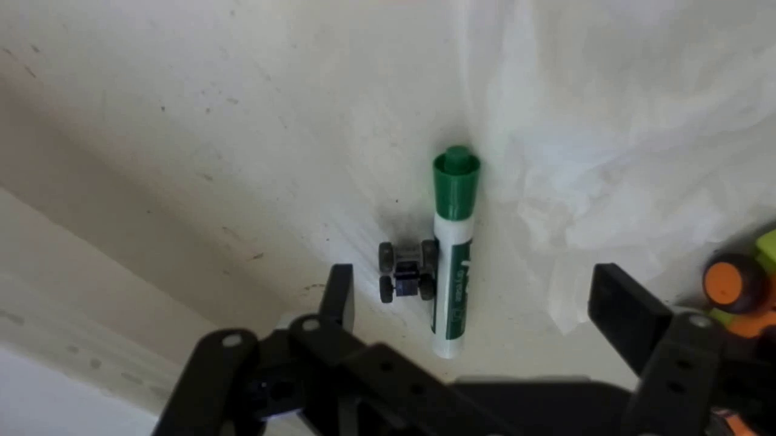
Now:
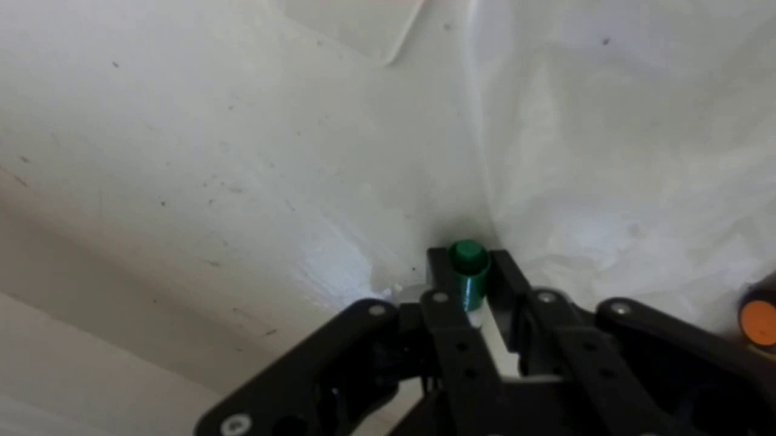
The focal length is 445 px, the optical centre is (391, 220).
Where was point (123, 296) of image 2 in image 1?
[118, 204]
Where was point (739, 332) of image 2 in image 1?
[703, 293]
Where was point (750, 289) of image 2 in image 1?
[716, 252]
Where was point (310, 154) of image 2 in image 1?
[305, 69]
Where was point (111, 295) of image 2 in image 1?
[106, 202]
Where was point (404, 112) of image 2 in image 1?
[396, 34]
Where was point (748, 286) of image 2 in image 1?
[713, 247]
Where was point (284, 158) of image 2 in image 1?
[280, 71]
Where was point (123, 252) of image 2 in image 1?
[121, 157]
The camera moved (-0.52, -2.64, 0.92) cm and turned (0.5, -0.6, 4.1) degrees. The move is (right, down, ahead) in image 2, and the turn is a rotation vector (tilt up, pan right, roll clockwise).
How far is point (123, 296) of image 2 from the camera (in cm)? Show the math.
Match in image 1: (118, 204)
Lens distortion: small
Without the rotation = (118, 204) rotated by (-0.5, 0.6, -4.1) degrees = (124, 227)
Parallax in y = 227 - 296 = -69 px
Pixels from centre = 227 - 220 = 7 px
Depth = (focal length × move down - pixels from centre × move ahead) / parallax = (445 × (-2.64) - 7 × 0.92) / (-69) = (-1174.8 - 6.44) / (-69) = -1181.24 / (-69) = 17.1 cm
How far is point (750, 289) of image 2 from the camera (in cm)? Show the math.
Match in image 1: (716, 252)
Lens distortion: small
Without the rotation = (716, 252) rotated by (-0.5, 0.6, -4.1) degrees = (725, 232)
Parallax in y = 232 - 289 = -57 px
Pixels from centre = 232 - 220 = 12 px
Depth = (focal length × move down - pixels from centre × move ahead) / parallax = (445 × (-2.64) - 12 × 0.92) / (-57) = (-1174.8 - 11.04) / (-57) = -1185.84 / (-57) = 20.8 cm
